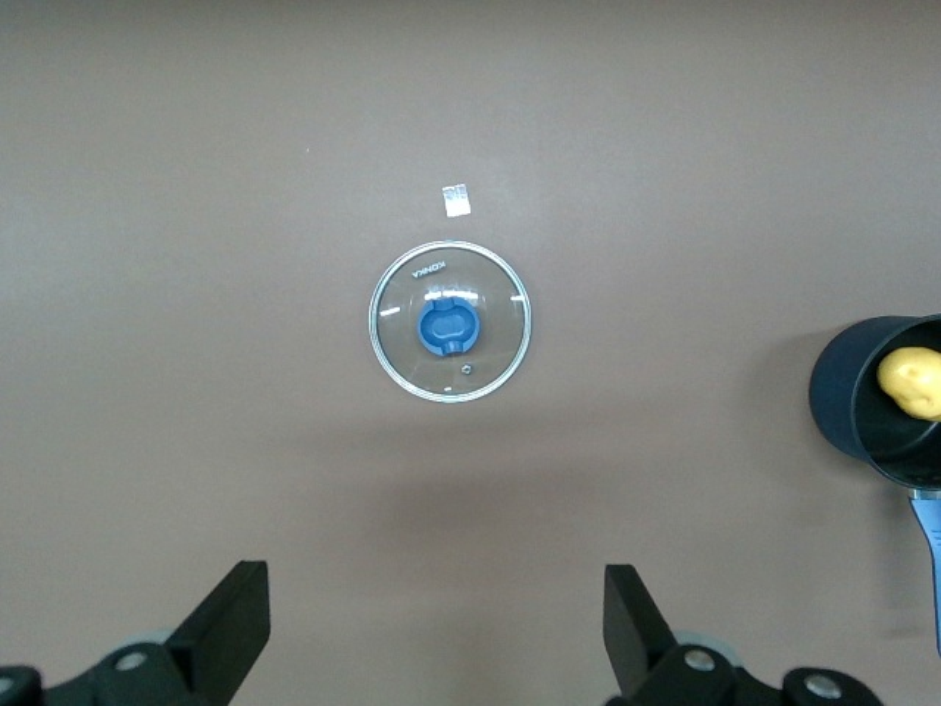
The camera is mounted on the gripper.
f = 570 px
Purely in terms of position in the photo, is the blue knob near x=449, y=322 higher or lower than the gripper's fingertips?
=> Higher.
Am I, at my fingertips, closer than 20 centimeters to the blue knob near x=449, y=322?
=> No.
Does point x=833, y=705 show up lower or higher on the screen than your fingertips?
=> Lower.
